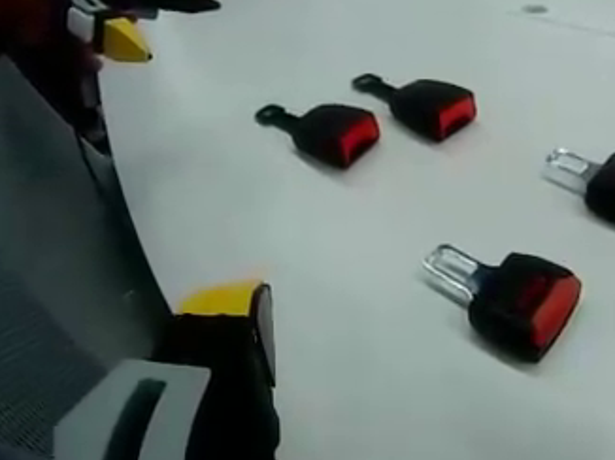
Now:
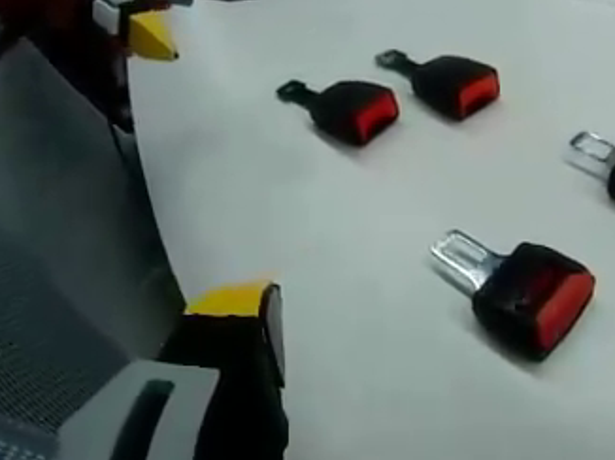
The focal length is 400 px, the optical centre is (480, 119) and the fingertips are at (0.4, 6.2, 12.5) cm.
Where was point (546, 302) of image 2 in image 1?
[539, 306]
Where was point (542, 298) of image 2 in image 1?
[536, 303]
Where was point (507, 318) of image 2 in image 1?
[501, 322]
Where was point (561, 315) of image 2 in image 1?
[553, 318]
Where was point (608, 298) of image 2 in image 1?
[593, 302]
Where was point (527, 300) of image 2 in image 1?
[522, 305]
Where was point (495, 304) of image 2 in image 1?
[490, 310]
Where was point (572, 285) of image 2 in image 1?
[561, 290]
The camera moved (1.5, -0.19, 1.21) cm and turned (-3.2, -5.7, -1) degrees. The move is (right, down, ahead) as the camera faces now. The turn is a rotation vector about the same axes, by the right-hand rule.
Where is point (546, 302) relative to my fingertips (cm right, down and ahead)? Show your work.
Match in image 1: (539, 306)
Lens distortion: significant, but it mostly cancels in the depth
Without the rotation = (539, 306) rotated by (3.2, 5.7, 1) degrees = (575, 284)
Parallax in x = 575 − 546 = 29 px
Pixels from centre = 575 − 480 = 95 px
Depth = (focal length × move right − pixels from centre × move ahead) / parallax = (400 × 1.5 − 95 × 1.21) / 29 = (600 − 114.95) / 29 = 485.05 / 29 = 16.7 cm
Right of the camera ≈ 3.0 cm
Down from the camera ≈ 8.3 cm
From the fingertips = (right, down, depth) − fingertips = (3.0, 8.3, 16.7) − (0.4, 6.2, 12.5) = (2.6, 2.1, 4.2) cm
Would the fingertips close on that exact spot? no
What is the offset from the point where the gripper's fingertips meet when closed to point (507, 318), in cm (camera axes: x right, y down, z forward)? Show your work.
Match in image 1: (501, 322)
Lens distortion: significant, but it mostly cancels in the depth
Without the rotation = (501, 322) rotated by (3.2, 5.7, 1) degrees = (537, 297)
Parallax in x = 537 − 507 = 30 px
Pixels from centre = 537 − 480 = 57 px
Depth = (focal length × move right − pixels from centre × move ahead) / parallax = (400 × 1.5 − 57 × 1.21) / 30 = (600 − 68.97) / 30 = 531.03 / 30 = 17.7 cm
Right of the camera ≈ 1.3 cm
Down from the camera ≈ 9.7 cm
From the fingertips = (right, down, depth) − fingertips = (1.3, 9.7, 17.7) − (0.4, 6.2, 12.5) = (0.9, 3.5, 5.2) cm
Would the fingertips close on that exact spot? no
